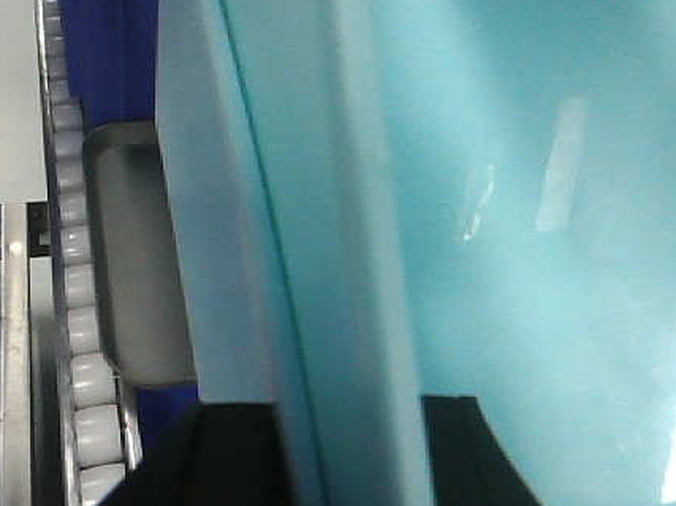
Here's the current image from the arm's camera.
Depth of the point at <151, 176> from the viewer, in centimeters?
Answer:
Around 57.2 cm.
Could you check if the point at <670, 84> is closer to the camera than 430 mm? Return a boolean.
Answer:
True
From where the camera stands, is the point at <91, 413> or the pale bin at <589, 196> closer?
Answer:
The pale bin at <589, 196> is the nearer one.
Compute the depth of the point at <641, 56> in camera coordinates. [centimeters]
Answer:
Close to 22.1 cm.
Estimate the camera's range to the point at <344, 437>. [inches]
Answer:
The depth is 3.7 in.
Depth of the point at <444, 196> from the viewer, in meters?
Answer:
I'd say 0.219 m.
